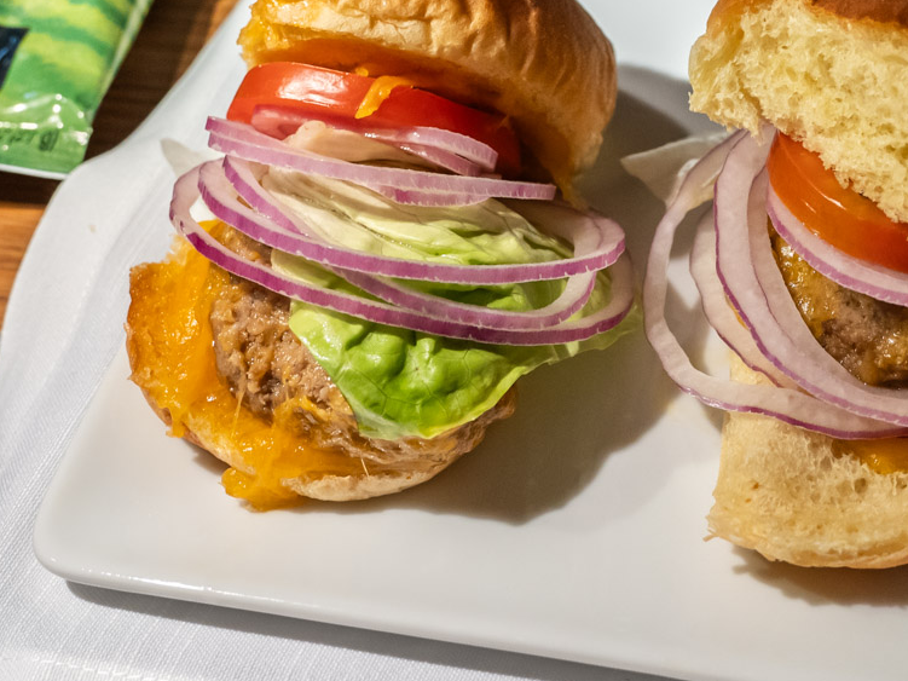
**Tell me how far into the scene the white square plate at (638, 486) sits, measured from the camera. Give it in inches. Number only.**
11.4

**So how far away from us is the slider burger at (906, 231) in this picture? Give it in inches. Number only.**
11.1

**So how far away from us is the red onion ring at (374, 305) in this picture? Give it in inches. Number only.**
11.3

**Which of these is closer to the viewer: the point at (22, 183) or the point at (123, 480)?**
point at (123, 480)

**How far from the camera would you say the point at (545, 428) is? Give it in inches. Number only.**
11.8

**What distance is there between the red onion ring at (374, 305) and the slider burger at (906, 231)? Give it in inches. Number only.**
3.7

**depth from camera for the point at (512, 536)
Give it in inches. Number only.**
11.1

